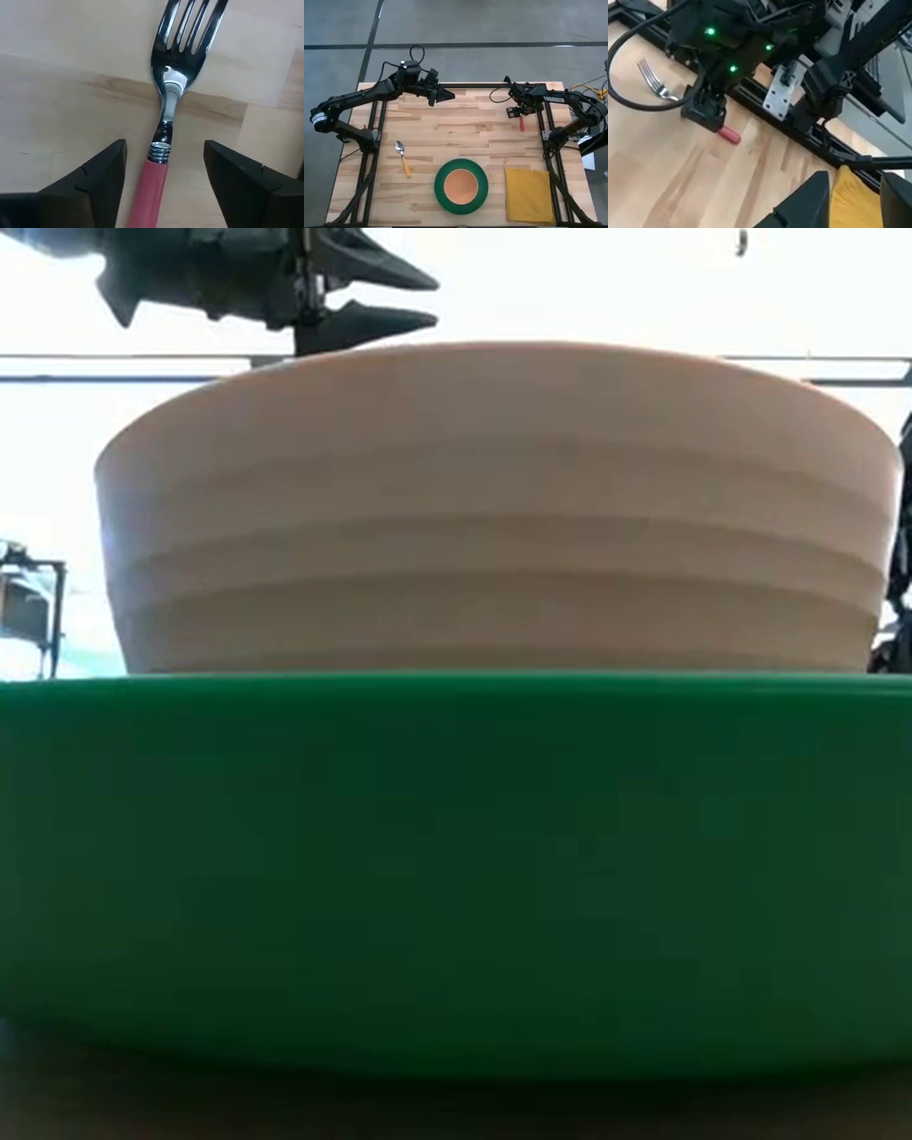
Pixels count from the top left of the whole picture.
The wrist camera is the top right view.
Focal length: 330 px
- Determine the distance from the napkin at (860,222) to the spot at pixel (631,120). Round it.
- ~0.43 m
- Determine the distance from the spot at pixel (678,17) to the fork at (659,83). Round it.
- ~0.19 m
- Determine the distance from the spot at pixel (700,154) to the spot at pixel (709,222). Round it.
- ~0.11 m
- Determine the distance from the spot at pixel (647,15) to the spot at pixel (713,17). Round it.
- ~0.31 m
